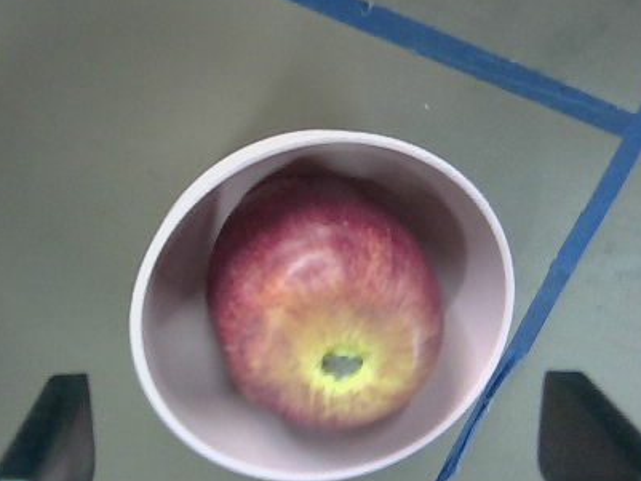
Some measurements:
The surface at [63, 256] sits 0.259 m from the camera.
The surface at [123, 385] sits 0.284 m from the camera.
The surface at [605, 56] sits 0.278 m from the camera.
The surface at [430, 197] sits 0.239 m from the camera.
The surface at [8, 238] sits 0.252 m from the camera.
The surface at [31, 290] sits 0.261 m from the camera.
